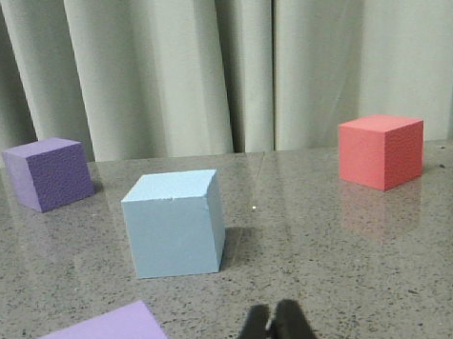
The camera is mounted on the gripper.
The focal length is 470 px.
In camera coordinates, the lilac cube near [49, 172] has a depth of 48 centimeters.
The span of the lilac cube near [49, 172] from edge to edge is 8 centimeters.
